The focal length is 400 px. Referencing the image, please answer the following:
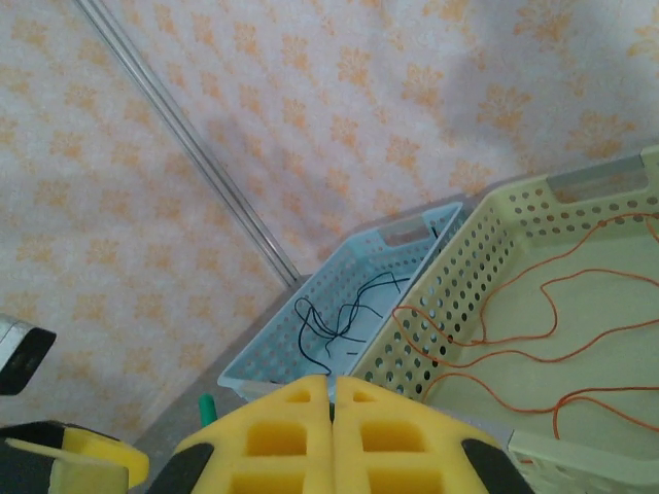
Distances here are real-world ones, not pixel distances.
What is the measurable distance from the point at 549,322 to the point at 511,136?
0.664ft

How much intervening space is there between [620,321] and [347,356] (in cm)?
28.7

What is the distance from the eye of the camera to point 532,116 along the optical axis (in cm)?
40.5

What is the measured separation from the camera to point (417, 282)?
37.2cm

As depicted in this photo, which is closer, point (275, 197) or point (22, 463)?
point (22, 463)

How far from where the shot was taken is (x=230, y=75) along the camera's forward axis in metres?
0.65

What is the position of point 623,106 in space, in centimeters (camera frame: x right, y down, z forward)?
(25.7, -12.2, 35.3)

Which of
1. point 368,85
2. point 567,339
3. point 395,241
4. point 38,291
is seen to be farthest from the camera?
point 38,291

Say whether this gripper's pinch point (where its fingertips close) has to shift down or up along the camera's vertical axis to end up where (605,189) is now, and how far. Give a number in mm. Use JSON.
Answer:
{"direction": "up", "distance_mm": 85}

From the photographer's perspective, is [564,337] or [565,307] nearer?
[564,337]

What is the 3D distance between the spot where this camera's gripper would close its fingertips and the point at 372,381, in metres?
0.24

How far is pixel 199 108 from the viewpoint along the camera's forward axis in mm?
755

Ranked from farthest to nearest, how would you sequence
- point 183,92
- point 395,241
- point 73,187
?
1. point 183,92
2. point 73,187
3. point 395,241

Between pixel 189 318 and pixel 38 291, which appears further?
pixel 189 318

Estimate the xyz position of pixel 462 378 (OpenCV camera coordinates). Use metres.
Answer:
(0.113, 0.118, 0.350)

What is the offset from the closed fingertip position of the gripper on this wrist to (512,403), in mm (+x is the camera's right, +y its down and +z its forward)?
(134, 85, 207)

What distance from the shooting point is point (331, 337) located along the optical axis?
1.822 feet

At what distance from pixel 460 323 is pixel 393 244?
208 millimetres

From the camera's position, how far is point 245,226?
2.806 feet

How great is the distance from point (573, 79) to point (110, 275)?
72.7 centimetres

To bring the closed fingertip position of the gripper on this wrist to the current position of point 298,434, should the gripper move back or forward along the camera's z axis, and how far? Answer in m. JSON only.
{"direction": "back", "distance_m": 0.023}

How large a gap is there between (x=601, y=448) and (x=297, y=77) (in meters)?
0.53

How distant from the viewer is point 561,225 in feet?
1.36

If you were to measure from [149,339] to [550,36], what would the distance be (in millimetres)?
737

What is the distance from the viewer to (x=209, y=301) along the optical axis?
2.623ft

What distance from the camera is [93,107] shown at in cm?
72.0

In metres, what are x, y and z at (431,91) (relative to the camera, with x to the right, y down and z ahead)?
(0.111, -0.173, 0.454)
